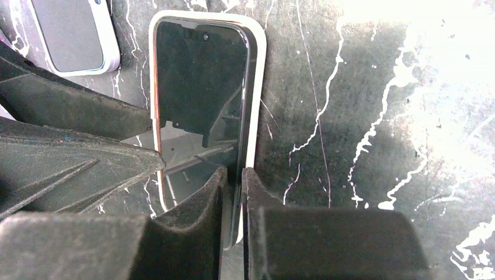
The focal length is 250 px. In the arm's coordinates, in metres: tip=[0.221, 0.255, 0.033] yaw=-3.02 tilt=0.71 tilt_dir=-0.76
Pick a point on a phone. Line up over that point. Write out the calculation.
Phone: at (198, 75)
Spot straight below the gripper: (249, 160)
Gap right in the picture ≈ -0.028 m
Gap up in the picture ≈ 0.055 m
Picture right, in the arm's axes = (cos(yaw), sin(yaw)) = (cos(-3.02), sin(-3.02)) = (-0.993, -0.121)
Picture up, in the arm's axes = (-sin(yaw), cos(yaw)) = (0.121, -0.993)
Move = gap right × picture right + gap up × picture up = -0.028 × (-0.993, -0.121) + 0.055 × (0.121, -0.993) = (0.034, -0.051) m
Target = tip + move = (0.221, 0.255) + (0.034, -0.051) = (0.255, 0.204) m
Length of the move = √(0.034² + (-0.051)²) = 0.061 m
Lined up before moving (within 0.02 m)? 0.061 ≥ 0.02, so no
